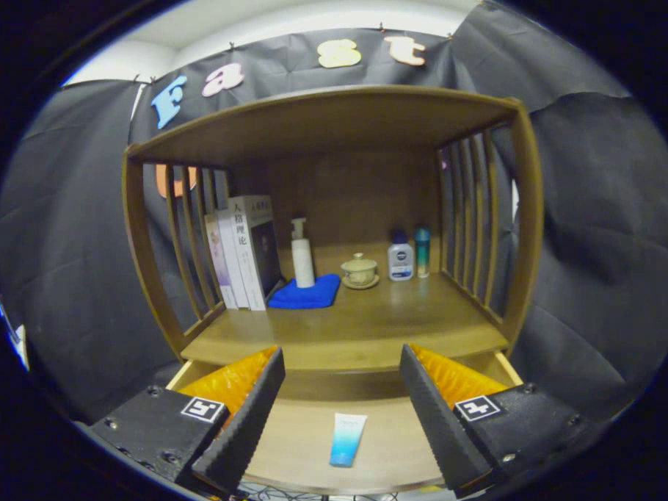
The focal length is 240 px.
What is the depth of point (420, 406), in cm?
9.1
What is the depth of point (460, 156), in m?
0.383
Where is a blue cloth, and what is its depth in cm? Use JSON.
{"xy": [295, 297], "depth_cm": 48.6}
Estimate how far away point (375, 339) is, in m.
0.346
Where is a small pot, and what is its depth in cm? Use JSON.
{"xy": [360, 268], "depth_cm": 52.3}
